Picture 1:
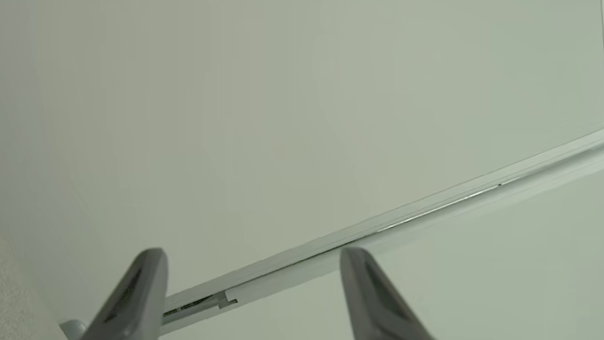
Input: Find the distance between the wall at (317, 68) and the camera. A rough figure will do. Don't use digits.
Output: Six hundred ninety-four millimetres
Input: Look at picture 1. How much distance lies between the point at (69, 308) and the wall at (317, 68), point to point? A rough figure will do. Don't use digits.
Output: Five hundred sixty-two millimetres
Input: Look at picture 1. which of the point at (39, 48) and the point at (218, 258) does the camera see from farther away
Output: The point at (218, 258)
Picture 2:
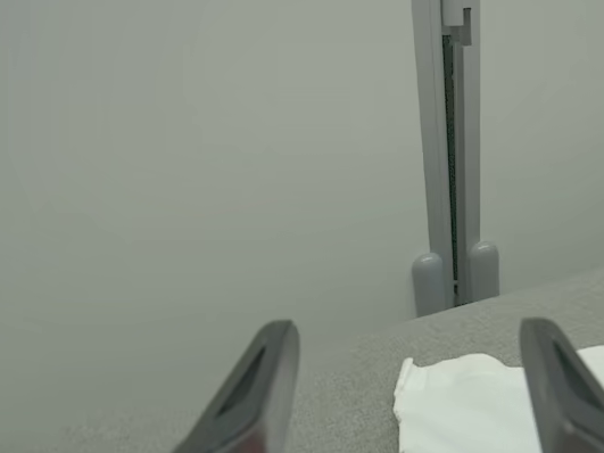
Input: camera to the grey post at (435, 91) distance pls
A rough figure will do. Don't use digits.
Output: Five hundred eighty-five millimetres
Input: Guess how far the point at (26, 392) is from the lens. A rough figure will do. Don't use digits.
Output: Six hundred twenty-nine millimetres
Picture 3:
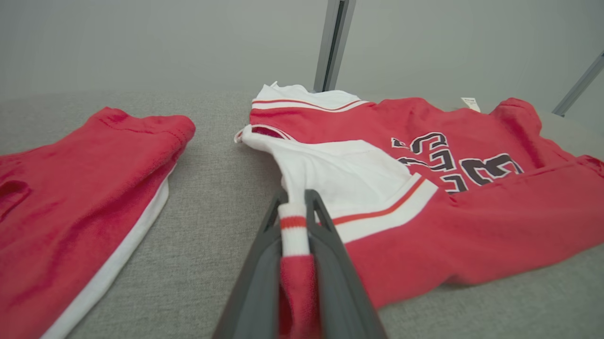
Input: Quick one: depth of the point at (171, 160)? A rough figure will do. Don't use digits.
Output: One hundred sixty millimetres
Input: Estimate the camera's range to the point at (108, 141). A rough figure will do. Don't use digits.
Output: One hundred seventy-one millimetres
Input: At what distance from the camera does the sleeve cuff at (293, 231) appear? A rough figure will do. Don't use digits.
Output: Seventy-seven millimetres
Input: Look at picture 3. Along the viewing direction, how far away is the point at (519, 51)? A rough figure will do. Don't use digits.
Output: Six hundred eighty-four millimetres
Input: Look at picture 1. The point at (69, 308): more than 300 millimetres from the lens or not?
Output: Yes
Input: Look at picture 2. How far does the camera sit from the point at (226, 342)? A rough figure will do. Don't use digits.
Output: Six hundred forty-nine millimetres
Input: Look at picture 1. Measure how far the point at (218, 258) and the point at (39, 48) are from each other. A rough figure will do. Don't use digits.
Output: Four hundred eight millimetres
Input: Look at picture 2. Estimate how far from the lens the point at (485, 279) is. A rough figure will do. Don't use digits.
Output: Six hundred seventy millimetres
